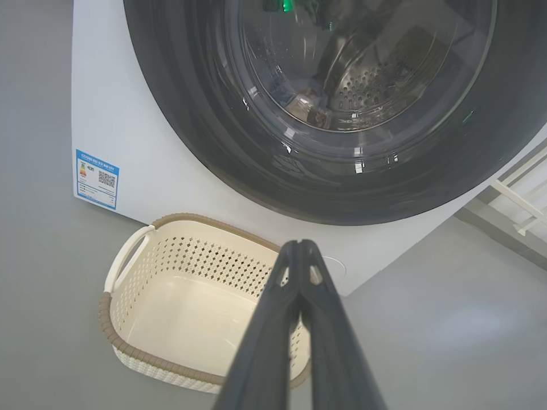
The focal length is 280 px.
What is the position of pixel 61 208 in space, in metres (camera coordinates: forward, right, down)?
(0.529, -0.375, 0.005)

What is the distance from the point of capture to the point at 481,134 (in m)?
0.301

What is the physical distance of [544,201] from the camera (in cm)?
128.9

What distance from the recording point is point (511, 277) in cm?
112.0

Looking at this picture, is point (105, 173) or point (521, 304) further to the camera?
point (521, 304)

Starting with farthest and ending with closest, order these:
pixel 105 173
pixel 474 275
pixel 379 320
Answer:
pixel 474 275 > pixel 379 320 > pixel 105 173

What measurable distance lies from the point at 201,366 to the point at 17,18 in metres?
0.949

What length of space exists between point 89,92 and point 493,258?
1.538 meters

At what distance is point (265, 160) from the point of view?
0.380m

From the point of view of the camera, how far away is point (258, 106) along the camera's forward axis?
374 mm

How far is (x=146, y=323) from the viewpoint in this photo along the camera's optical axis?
46.7 cm

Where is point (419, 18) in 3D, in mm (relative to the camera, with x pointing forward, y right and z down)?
(297, 171, -221)

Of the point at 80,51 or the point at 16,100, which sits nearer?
the point at 80,51

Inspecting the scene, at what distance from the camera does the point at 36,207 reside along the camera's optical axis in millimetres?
510

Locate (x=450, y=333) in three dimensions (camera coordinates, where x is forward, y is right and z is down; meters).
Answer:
(0.720, 0.495, 0.363)

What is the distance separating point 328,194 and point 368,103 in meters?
0.142

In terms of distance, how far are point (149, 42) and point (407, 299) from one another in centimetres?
79.9

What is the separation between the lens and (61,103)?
2.146ft

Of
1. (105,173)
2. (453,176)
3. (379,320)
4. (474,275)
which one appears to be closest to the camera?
(453,176)

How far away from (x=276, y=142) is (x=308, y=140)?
0.160 ft

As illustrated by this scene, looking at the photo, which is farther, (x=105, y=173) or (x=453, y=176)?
(x=105, y=173)

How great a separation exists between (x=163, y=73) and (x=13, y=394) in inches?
16.65

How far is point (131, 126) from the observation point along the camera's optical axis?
0.406m
